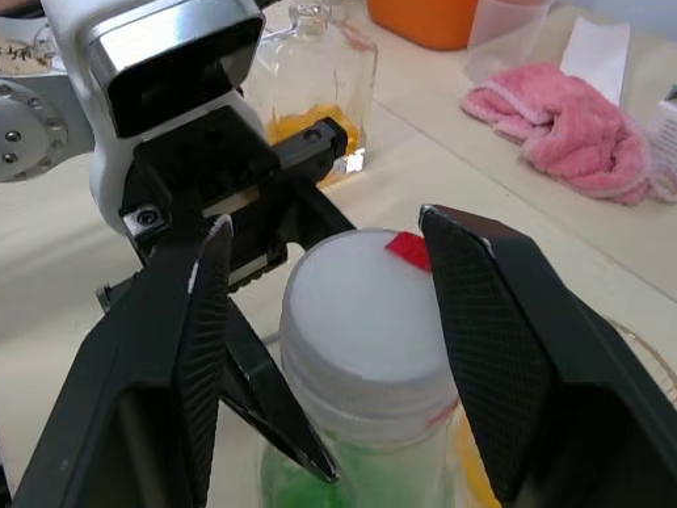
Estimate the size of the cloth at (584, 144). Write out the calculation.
Actual size ≈ 16.7 cm
Edge pixels: (497, 74), (650, 196)
Size in pixels = √((650 - 497)² + (196 - 74)²) = 196 px
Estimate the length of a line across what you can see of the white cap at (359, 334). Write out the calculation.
Actual size ≈ 4.1 cm
Edge pixels: (338, 235), (383, 442)
Size in pixels = √((383 - 338)² + (442 - 235)²) = 212 px
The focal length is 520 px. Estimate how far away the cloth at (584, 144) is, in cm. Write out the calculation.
Depth = focal length × actual size / size in pixels = 520 × 16.7 / 196 = 44.3 cm
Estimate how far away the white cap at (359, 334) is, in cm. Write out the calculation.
Depth = focal length × actual size / size in pixels = 520 × 4.1 / 212 = 10.1 cm
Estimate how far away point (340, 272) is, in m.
0.105
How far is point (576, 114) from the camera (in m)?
0.413
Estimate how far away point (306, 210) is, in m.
0.161
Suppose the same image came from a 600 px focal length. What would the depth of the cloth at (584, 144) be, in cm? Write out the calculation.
Depth = focal length × actual size / size in pixels = 600 × 16.7 / 196 = 51.1 cm
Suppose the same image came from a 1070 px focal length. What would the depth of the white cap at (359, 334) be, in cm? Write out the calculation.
Depth = focal length × actual size / size in pixels = 1070 × 4.1 / 212 = 20.7 cm
